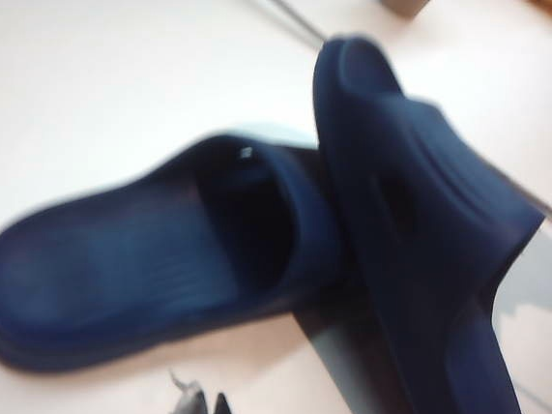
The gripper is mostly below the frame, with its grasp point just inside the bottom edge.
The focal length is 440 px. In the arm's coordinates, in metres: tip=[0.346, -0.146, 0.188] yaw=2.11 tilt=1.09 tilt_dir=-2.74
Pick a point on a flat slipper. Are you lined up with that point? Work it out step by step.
Flat slipper: pixel (146, 271)
Where the gripper would land, going straight down: below the image
Gap right in the image ≈ -0.017 m
Gap up in the image ≈ 0.089 m
Image right, in the arm's axes = (cos(yaw), sin(yaw)) = (cos(2.11), sin(2.11)) = (-0.513, 0.858)
Image up, in the arm's axes = (-sin(yaw), cos(yaw)) = (-0.858, -0.513)
Move = gap right × image right + gap up × image up = -0.017 × (-0.513, 0.858) + 0.089 × (-0.858, -0.513) = (-0.068, -0.060) m
Goal = tip + move = (0.346, -0.146) + (-0.068, -0.060) = (0.278, -0.206) m
Distance to move = √((-0.068)² + (-0.060)²) = 0.091 m
Lined up (within 0.02 m)? 0.091 ≥ 0.02, so no
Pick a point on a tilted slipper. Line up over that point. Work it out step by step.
Tilted slipper: pixel (426, 260)
Where the gripper would land, going straight down: below the image
Gap right in the image ≈ 0.116 m
Gap up in the image ≈ 0.088 m
Image right, in the arm's axes = (cos(yaw), sin(yaw)) = (cos(2.11), sin(2.11)) = (-0.513, 0.858)
Image up, in the arm's axes = (-sin(yaw), cos(yaw)) = (-0.858, -0.513)
Move = gap right × image right + gap up × image up = 0.116 × (-0.513, 0.858) + 0.088 × (-0.858, -0.513) = (-0.135, 0.054) m
Goal = tip + move = (0.346, -0.146) + (-0.135, 0.054) = (0.211, -0.092) m
Distance to move = √((-0.135)² + 0.054²) = 0.145 m
Lined up before moving (within 0.02 m)? 0.145 ≥ 0.02, so no
